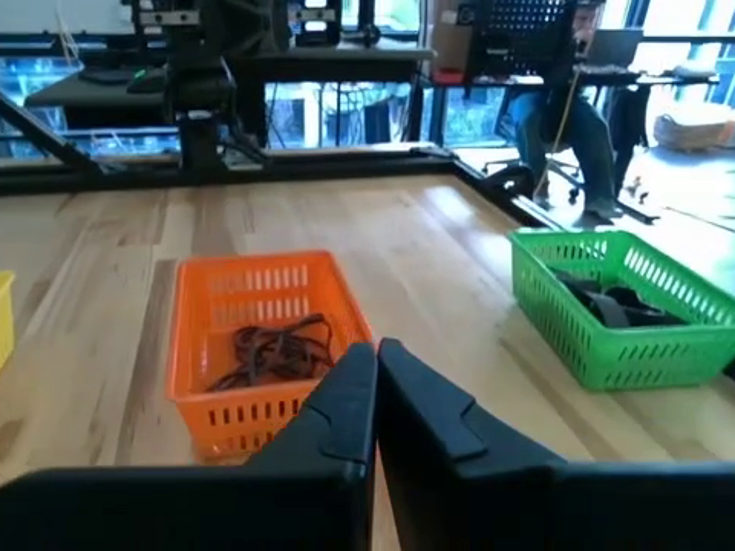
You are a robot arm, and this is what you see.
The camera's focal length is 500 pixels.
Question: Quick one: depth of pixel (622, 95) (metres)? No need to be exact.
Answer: Roughly 3.14 metres.

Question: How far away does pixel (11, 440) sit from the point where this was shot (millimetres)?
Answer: Roughly 270 millimetres.

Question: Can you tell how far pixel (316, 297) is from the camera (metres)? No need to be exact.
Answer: Roughly 0.38 metres.

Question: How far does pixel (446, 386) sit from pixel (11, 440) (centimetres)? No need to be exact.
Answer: Roughly 30 centimetres.

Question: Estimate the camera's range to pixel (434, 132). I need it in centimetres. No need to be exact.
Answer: Roughly 352 centimetres.

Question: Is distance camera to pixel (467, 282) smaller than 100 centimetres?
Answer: Yes.

